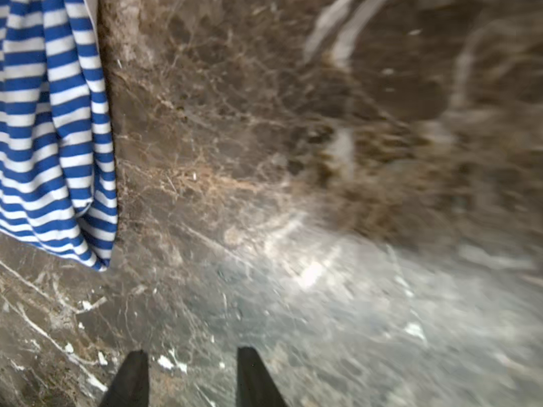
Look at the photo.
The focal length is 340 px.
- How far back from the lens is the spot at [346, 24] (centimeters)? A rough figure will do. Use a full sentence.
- The spot at [346, 24] sits 10cm from the camera.
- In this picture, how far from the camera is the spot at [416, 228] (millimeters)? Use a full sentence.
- The spot at [416, 228] is at a depth of 115mm.
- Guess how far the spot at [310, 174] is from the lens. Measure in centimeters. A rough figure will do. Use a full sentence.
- The camera is separated from the spot at [310, 174] by 12cm.
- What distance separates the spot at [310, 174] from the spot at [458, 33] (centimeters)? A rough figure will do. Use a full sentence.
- The real-world distance between the spot at [310, 174] and the spot at [458, 33] is approximately 5cm.
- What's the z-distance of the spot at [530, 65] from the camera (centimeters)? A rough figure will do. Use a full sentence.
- The distance from the camera to the spot at [530, 65] is 9cm.
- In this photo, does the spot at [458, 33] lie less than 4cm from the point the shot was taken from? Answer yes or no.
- No
